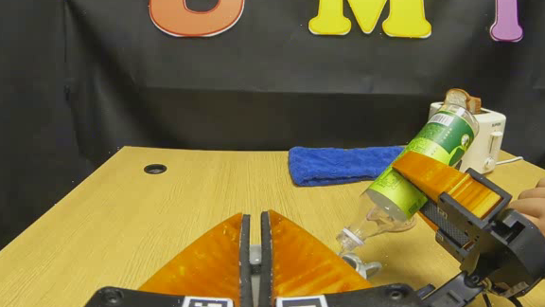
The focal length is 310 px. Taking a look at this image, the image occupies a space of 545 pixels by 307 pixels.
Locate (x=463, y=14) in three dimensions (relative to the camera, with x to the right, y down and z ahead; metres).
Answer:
(0.542, -0.393, 0.631)

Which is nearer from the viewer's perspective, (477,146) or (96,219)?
(96,219)

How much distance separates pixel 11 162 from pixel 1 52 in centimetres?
31.5

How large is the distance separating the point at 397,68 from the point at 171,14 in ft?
2.018

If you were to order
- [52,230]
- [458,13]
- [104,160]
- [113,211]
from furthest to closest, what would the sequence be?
[104,160]
[458,13]
[113,211]
[52,230]

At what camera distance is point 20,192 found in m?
0.595

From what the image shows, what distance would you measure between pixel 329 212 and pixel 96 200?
1.353 ft

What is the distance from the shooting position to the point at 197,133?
2.559 feet

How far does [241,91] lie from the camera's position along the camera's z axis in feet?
2.386

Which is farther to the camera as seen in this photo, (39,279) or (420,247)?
(420,247)

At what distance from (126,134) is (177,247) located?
1.726 feet

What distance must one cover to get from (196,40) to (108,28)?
262 mm

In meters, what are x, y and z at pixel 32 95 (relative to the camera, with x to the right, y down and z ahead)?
(-0.626, -0.135, 0.597)

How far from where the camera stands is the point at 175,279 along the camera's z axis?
3.85 inches

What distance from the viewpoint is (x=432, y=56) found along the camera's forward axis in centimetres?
68.2

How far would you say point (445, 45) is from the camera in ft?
2.192

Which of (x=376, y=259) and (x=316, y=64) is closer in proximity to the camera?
(x=376, y=259)

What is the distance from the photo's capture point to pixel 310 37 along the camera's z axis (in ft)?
2.259

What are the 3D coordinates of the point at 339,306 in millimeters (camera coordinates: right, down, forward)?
(20, 52, 78)

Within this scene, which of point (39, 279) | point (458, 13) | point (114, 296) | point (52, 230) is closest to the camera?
point (114, 296)

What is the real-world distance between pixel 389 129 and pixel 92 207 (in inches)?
27.96

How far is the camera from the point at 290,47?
69.7 cm

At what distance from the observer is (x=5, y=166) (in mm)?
543
